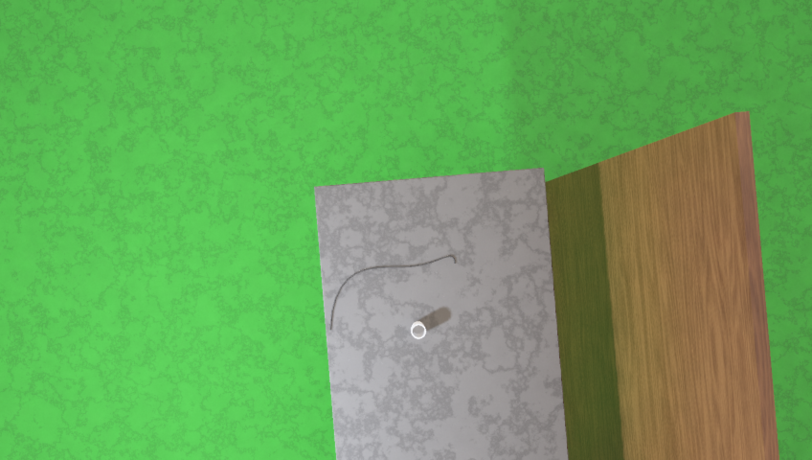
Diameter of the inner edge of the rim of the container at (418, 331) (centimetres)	2.7 centimeters
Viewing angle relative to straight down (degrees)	0 degrees
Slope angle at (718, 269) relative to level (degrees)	90 degrees
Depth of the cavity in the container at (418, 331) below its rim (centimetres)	3.9 centimeters
